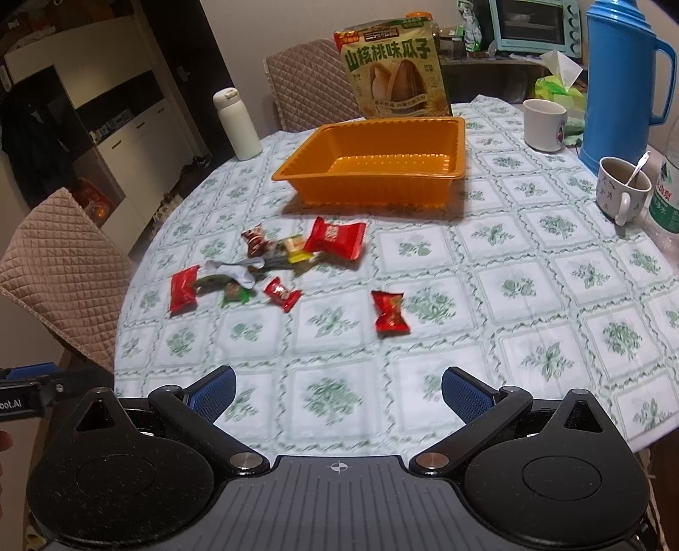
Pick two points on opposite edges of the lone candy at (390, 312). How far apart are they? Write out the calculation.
Actual size ≈ 4.3 cm
Endpoints: (388, 292), (393, 335)
Size in pixels = √((393 - 388)² + (335 - 292)²) = 43 px
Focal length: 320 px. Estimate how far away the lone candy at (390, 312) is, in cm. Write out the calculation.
Depth = focal length × actual size / size in pixels = 320 × 4.3 / 43 = 32.0 cm
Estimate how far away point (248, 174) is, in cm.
64.6
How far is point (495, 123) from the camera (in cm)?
56.0
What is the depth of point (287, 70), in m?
1.07
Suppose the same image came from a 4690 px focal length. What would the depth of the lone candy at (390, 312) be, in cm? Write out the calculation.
Depth = focal length × actual size / size in pixels = 4690 × 4.3 / 43 = 469.0 cm
